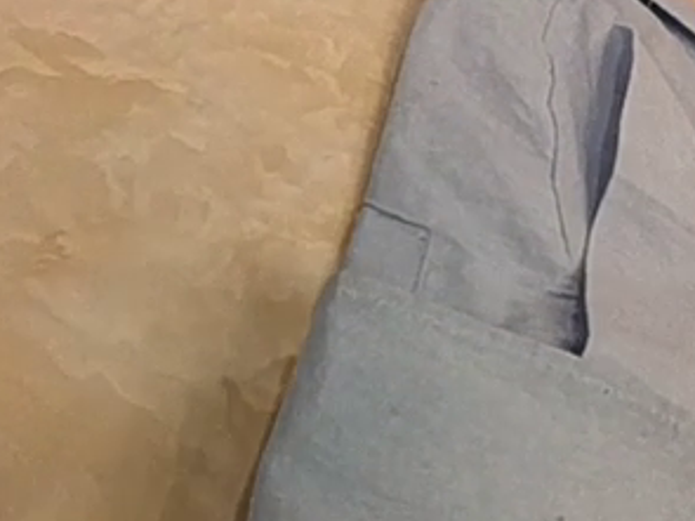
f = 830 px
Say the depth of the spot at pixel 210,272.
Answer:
Roughly 21.0 cm from the viewpoint.
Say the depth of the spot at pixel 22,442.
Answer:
Roughly 16.6 cm from the viewpoint.
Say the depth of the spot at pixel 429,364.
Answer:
Roughly 20.2 cm from the viewpoint.
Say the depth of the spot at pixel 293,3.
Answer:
Roughly 28.3 cm from the viewpoint.
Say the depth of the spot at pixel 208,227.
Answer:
Roughly 21.7 cm from the viewpoint.
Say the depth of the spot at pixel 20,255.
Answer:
Roughly 19.0 cm from the viewpoint.
